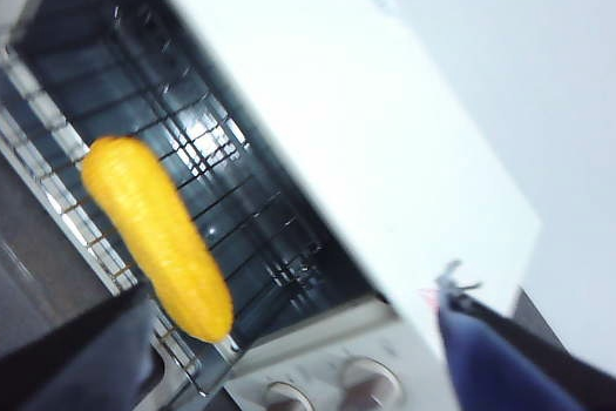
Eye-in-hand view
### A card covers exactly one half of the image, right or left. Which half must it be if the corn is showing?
right

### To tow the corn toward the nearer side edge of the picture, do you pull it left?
yes

